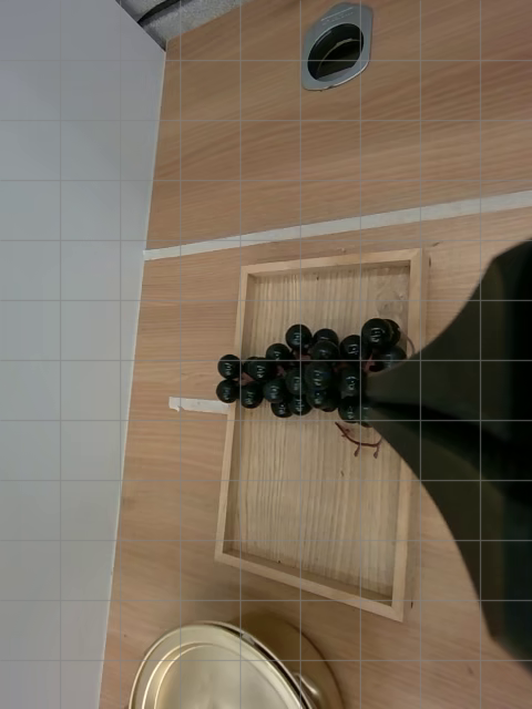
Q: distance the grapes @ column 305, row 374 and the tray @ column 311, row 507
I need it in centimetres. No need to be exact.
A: 12cm
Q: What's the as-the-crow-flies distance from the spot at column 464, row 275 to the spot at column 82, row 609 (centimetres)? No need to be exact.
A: 47cm
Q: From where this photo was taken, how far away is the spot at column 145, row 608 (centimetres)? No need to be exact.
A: 43cm
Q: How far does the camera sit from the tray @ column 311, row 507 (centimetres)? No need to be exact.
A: 35cm
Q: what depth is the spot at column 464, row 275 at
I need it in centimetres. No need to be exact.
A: 32cm
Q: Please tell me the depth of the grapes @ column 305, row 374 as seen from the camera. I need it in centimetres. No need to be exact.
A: 30cm
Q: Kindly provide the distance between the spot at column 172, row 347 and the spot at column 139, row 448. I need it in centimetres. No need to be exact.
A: 11cm
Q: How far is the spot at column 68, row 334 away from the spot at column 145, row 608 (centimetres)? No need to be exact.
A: 29cm
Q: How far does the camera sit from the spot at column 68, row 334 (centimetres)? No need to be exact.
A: 41cm
